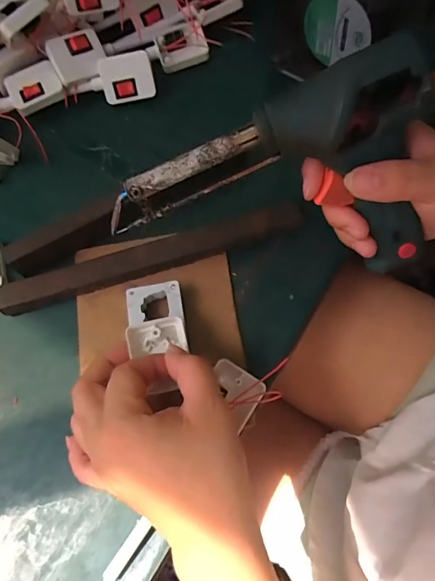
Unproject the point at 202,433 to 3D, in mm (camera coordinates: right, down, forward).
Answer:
(-8, 73, 209)

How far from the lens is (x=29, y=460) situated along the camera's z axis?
0.274m

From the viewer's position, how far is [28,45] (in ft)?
1.228

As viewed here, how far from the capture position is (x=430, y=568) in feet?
0.618

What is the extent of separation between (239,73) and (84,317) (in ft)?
0.894

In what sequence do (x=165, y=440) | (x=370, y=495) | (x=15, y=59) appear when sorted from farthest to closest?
(x=15, y=59) → (x=370, y=495) → (x=165, y=440)

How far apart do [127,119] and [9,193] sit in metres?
0.124

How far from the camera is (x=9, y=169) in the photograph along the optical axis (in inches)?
14.61

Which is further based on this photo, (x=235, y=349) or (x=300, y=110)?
(x=235, y=349)

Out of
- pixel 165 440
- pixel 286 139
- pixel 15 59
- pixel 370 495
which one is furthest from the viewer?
pixel 15 59

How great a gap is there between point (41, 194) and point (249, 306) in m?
0.205

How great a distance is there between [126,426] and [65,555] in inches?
4.62

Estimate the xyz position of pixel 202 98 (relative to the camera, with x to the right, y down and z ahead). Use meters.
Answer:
(-0.014, -0.175, 0.385)

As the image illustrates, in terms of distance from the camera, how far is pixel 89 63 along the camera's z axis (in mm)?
378

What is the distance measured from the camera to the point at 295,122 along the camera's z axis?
224mm

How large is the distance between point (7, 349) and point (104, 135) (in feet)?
0.673

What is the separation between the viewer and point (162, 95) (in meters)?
0.387

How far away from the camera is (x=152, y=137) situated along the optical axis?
36.8cm

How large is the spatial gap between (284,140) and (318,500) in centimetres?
29.8

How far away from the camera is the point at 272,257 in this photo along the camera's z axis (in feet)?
1.050

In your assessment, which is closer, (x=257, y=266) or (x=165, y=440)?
(x=165, y=440)

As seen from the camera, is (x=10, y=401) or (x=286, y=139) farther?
(x=10, y=401)

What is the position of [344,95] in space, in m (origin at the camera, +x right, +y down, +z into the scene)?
(0.064, -0.098, 0.213)
